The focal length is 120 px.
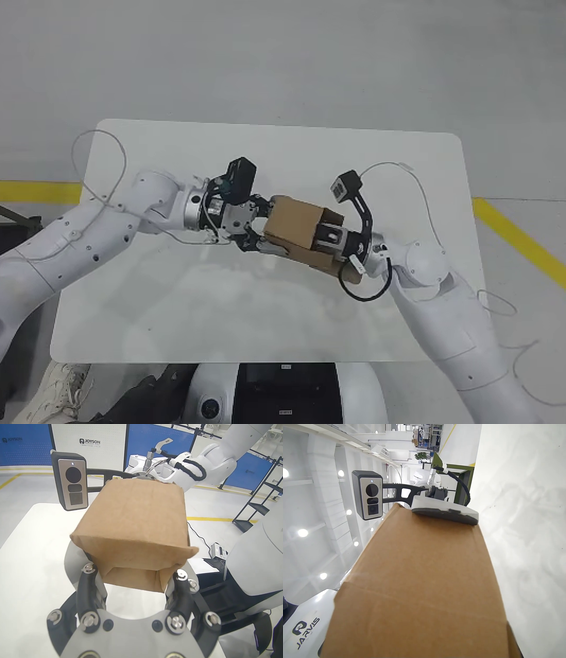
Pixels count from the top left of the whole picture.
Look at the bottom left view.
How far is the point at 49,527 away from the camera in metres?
0.412

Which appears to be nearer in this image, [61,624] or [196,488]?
[61,624]

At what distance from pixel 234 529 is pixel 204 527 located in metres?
0.600

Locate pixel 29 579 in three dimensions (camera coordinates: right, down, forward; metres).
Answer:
(-0.298, 0.101, 0.268)

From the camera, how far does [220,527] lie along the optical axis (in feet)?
6.328

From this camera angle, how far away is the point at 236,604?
58.9cm

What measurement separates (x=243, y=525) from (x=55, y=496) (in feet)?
10.510

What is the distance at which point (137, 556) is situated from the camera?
8.6cm

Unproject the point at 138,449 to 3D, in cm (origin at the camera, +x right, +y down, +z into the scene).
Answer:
(-6.1, -195.1, 244.3)

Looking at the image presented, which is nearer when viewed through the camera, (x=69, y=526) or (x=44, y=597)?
(x=44, y=597)

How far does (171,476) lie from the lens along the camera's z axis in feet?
0.857

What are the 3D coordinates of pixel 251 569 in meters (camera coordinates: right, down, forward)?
(0.339, 0.088, 0.354)

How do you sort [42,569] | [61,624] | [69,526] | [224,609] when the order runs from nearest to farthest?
[61,624] → [42,569] → [69,526] → [224,609]

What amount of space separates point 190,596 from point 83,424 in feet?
9.936

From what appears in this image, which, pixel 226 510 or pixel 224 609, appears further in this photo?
pixel 226 510

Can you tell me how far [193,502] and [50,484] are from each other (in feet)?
9.092

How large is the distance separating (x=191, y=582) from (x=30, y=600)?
35.3cm

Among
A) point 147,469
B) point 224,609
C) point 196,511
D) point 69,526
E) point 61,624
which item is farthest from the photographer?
point 196,511

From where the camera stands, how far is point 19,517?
121.9 cm

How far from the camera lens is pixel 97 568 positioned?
0.087m

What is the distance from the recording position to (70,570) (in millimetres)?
84

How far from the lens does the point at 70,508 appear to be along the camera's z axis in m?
0.149
